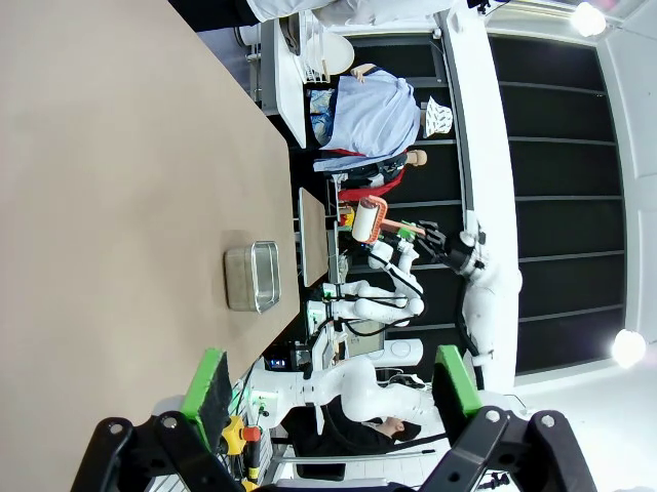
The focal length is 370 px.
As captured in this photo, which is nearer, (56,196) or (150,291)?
(56,196)

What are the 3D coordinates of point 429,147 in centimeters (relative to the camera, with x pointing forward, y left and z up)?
(467.2, -134.7, 138.3)

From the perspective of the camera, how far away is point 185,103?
19.32 inches

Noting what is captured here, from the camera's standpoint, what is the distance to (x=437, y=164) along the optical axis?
184.39 inches

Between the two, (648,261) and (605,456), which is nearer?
(605,456)

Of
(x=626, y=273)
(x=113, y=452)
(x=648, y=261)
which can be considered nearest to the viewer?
(x=113, y=452)

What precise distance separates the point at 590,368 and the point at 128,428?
5.851 metres

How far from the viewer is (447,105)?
4.506 meters

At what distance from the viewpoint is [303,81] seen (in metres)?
1.785

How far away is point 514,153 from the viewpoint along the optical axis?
4.257 m

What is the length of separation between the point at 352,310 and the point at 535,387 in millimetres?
3660

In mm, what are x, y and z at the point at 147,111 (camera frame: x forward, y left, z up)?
(388, 215, 168)

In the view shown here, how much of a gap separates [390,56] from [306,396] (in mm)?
4733

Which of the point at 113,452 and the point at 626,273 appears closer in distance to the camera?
the point at 113,452

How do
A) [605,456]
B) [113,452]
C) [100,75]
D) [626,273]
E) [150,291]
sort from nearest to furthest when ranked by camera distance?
1. [113,452]
2. [100,75]
3. [150,291]
4. [605,456]
5. [626,273]

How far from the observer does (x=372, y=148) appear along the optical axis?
211.1cm

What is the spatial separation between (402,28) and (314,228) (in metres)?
3.517

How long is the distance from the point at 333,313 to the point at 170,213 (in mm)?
1849

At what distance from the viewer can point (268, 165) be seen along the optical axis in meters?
0.962

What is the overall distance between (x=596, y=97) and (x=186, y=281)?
5813 millimetres

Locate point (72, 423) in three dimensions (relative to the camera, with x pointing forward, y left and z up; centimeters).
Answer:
(23.2, 21.0, -14.2)

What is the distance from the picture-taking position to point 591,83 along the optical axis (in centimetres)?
400.0

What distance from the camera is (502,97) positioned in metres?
4.217
